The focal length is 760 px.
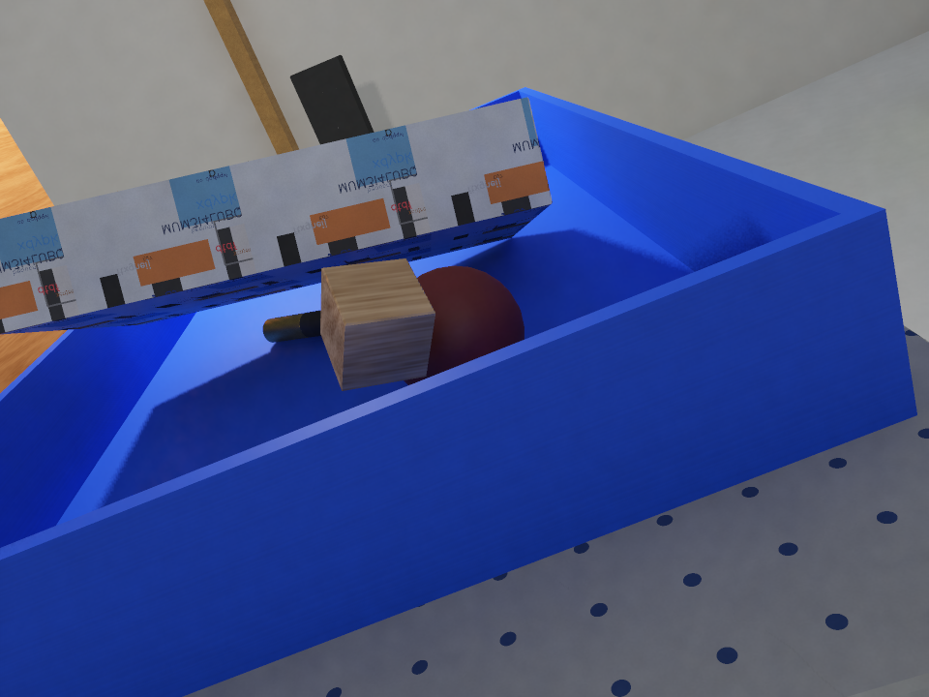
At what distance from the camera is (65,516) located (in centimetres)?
43.6

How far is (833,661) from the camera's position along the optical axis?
0.189 m

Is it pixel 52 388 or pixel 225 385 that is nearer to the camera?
pixel 52 388

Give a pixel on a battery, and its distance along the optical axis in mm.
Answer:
(292, 326), 550 mm

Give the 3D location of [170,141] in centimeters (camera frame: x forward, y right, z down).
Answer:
(322.5, -124.5, -87.6)

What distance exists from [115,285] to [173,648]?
0.199m

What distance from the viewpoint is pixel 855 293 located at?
0.235 metres

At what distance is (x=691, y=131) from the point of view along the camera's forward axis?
3.704 m

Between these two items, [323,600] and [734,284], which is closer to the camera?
[734,284]

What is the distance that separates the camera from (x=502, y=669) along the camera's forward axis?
0.225m

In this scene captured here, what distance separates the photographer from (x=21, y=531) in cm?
40.1

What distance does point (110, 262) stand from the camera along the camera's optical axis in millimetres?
383

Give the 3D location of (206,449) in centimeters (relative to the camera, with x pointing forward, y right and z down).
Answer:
(44.5, -15.1, 5.9)

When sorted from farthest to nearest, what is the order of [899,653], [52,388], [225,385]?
[225,385]
[52,388]
[899,653]

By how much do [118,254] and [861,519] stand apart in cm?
34.6

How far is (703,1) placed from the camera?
3.508 meters

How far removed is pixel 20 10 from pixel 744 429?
352.5 cm

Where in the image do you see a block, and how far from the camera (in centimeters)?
(375, 322), 29.1 centimeters

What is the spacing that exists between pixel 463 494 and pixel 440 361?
0.100 meters
